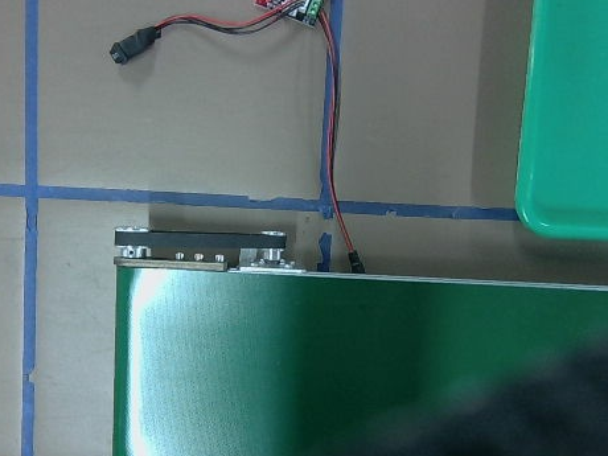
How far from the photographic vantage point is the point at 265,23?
0.489 m

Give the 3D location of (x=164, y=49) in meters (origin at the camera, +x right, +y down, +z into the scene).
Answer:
(-0.111, -0.141, 0.487)

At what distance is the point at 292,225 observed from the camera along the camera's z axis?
0.500 m

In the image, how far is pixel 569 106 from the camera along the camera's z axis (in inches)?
19.87

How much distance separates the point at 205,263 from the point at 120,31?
204 millimetres

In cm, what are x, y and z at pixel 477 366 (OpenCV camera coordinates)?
(12.3, 9.9, 44.2)

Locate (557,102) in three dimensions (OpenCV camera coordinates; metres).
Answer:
(0.200, -0.099, 0.504)

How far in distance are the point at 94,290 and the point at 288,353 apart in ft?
0.584

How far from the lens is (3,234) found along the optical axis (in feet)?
1.606

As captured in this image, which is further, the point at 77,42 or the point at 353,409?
the point at 77,42

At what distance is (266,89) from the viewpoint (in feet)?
1.617

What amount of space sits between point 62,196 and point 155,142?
0.088 metres

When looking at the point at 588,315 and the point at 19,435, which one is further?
the point at 19,435

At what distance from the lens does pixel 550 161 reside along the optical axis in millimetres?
506

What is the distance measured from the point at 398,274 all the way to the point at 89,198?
0.853 feet

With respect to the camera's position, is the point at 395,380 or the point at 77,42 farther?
the point at 77,42

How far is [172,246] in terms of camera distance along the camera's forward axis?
43.4 cm

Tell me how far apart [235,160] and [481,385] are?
252 millimetres

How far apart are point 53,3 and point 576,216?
0.449 meters

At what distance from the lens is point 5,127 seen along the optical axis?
48.5cm

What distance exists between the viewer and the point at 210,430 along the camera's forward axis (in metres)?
0.434
